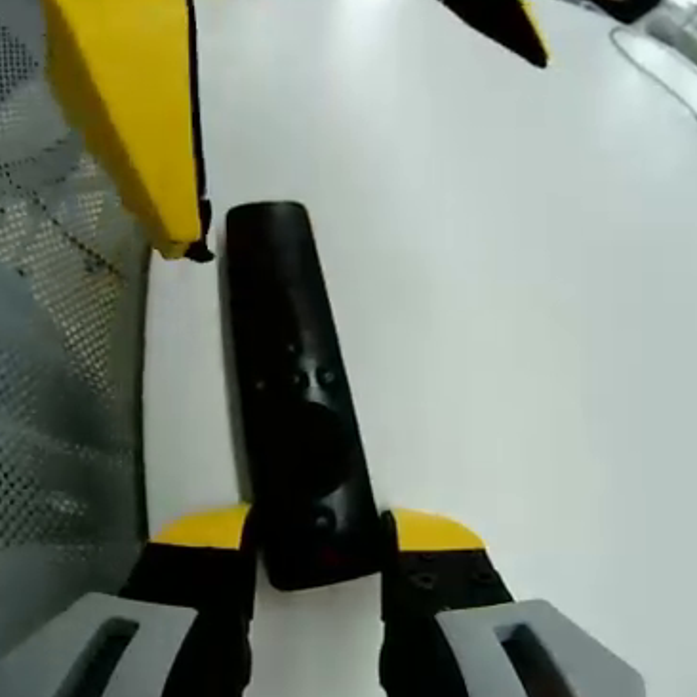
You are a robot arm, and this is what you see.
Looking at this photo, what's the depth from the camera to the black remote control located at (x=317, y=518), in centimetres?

10.9 centimetres

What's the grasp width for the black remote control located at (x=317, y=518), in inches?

1.4 inches

